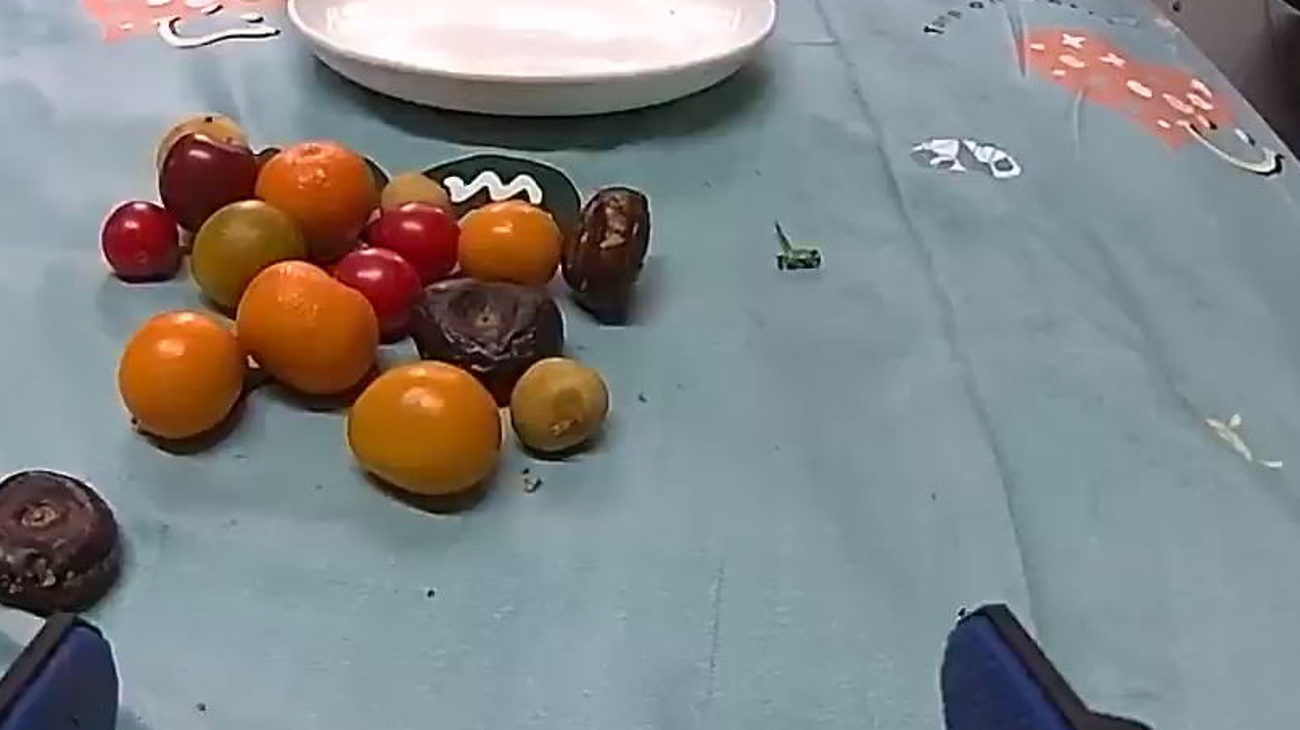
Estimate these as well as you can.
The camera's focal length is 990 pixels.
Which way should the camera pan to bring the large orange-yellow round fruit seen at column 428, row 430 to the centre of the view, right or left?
left
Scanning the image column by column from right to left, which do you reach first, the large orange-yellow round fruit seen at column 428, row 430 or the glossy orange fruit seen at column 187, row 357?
the large orange-yellow round fruit
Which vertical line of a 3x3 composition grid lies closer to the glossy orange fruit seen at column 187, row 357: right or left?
left
